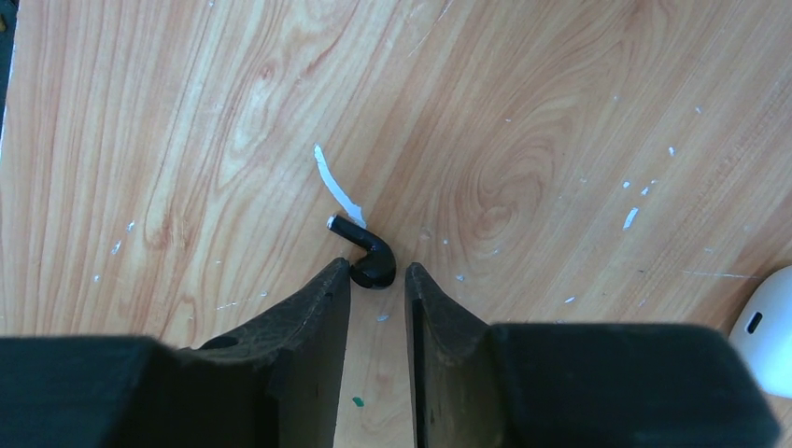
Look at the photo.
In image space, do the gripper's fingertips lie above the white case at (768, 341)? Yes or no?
Yes.
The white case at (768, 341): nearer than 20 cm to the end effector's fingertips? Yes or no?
Yes.
